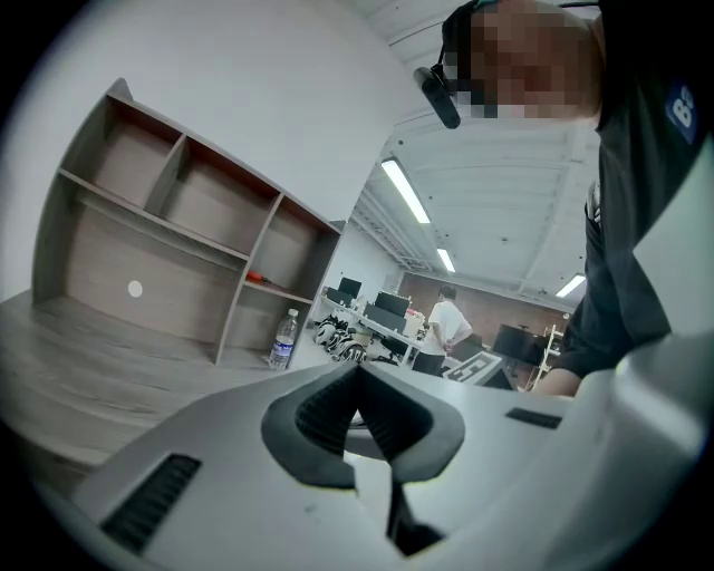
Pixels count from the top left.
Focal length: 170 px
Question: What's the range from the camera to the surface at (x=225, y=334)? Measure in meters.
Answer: 0.403 m

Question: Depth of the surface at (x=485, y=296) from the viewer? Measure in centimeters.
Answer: 399.7 cm

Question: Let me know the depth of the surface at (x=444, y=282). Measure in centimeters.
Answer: 468.3 cm

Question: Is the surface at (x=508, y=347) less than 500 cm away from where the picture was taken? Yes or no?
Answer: yes

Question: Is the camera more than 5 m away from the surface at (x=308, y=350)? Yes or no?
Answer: no

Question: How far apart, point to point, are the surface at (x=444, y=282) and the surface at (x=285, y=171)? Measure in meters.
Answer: 5.078 m

